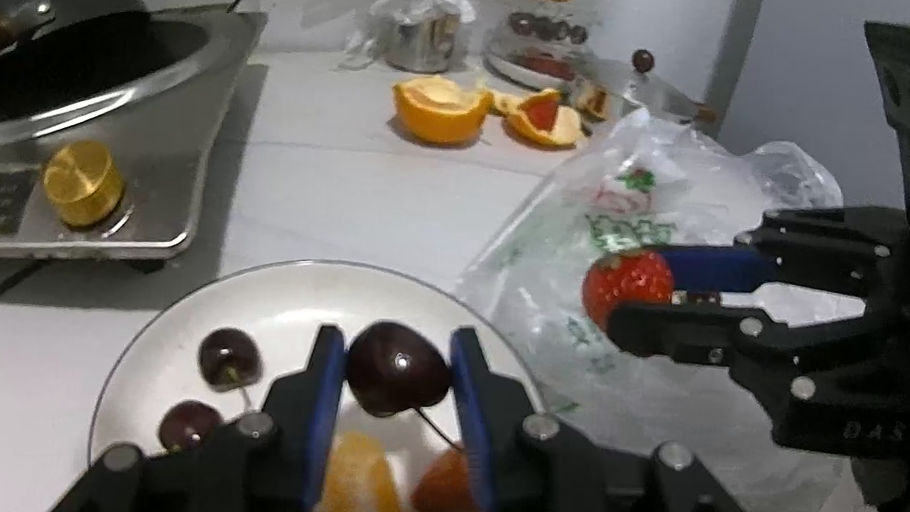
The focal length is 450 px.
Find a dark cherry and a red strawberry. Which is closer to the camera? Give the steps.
Dark cherry: at (395, 372), depth ≈ 10.9 cm
Red strawberry: at (627, 276), depth ≈ 13.5 cm
Comparison: 10.9 < 13.5
Closer: dark cherry
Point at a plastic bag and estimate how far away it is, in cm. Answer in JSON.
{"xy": [647, 183], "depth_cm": 27.9}
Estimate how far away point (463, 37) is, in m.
0.58
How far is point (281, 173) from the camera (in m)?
0.35
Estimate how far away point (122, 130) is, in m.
0.23
